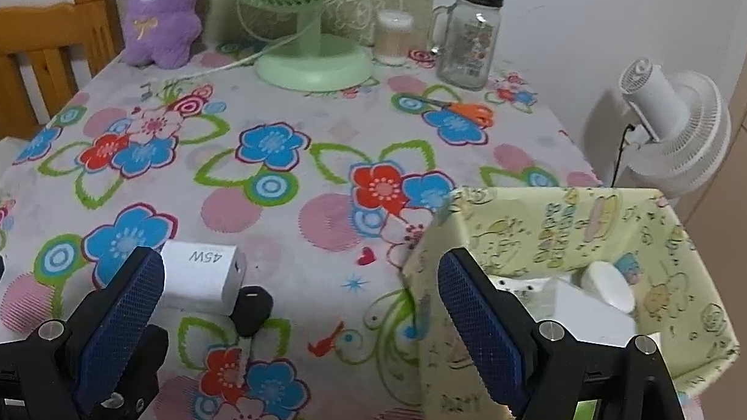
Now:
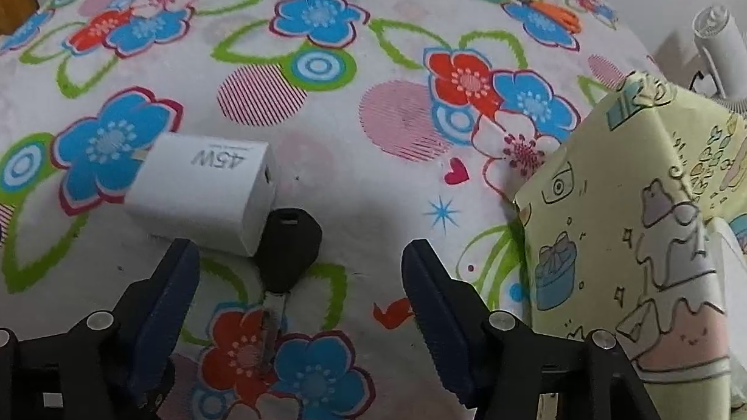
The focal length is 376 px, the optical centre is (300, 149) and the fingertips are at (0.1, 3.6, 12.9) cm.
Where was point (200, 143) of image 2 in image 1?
[192, 247]
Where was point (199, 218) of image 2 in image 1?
[194, 294]
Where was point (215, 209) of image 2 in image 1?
[204, 288]
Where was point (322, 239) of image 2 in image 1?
[273, 304]
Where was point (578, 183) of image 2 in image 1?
[429, 259]
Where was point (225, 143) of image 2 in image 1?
[209, 247]
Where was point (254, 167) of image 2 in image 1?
[228, 262]
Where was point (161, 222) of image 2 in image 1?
[170, 297]
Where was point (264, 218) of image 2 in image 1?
[236, 293]
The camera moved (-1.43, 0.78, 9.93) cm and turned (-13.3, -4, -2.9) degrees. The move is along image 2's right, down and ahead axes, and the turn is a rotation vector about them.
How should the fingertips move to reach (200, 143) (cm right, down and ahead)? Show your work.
Same point in image 1: (192, 247)
Lens distortion: too large to triangulate
Depth by eye ~ 16.0 cm
Right of the camera ~ -4.4 cm
Down from the camera ~ -0.3 cm
Offset = (right, down, depth) - fingertips = (-4.4, -0.3, 16.0) - (0.1, 3.6, 12.9) = (-4.5, -3.9, 3.1) cm
Would closing now pinch that exact spot? no
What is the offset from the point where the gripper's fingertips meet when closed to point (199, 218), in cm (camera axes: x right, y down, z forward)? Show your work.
Same point in image 1: (194, 294)
Lens distortion: too large to triangulate
Depth by eye ~ 13.7 cm
Right of the camera = (x - centre x) * depth / focal length = (199 - 300) * 13.7 / 376 = -3.7 cm
Down from the camera = (y - centre y) * depth / focal length = (218 - 149) * 13.7 / 376 = 2.5 cm
Offset = (right, down, depth) - fingertips = (-3.7, 2.5, 13.7) - (0.1, 3.6, 12.9) = (-3.8, -1.1, 0.8) cm
Would closing now pinch that exact spot? maybe
